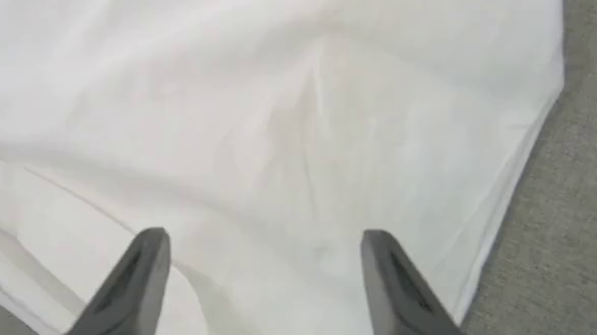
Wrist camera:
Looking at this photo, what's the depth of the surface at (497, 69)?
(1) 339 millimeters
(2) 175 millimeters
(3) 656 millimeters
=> 2
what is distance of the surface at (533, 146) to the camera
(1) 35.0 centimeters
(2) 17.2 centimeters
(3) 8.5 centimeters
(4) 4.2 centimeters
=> 2
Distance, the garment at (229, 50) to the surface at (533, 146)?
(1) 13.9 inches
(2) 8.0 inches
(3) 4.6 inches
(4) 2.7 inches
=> 3
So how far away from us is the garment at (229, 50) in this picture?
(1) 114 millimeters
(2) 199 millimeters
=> 2
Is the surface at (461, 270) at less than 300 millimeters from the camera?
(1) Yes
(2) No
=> 1
